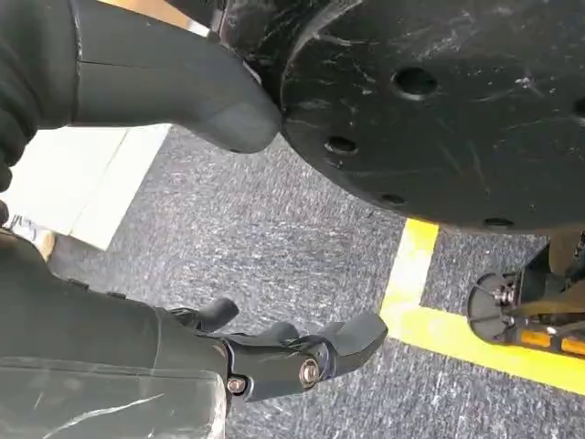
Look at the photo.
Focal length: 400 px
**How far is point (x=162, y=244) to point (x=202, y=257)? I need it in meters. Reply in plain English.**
Measured point to point, point (x=162, y=244) and point (x=202, y=257) are 0.203 m apart.

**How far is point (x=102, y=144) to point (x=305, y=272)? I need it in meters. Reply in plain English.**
Measured point to point, point (x=102, y=144) and point (x=305, y=272) are 1.094 m apart.

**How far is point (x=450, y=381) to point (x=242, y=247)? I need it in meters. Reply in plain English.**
Measured point to point, point (x=450, y=381) and point (x=242, y=247) are 0.521 m apart.

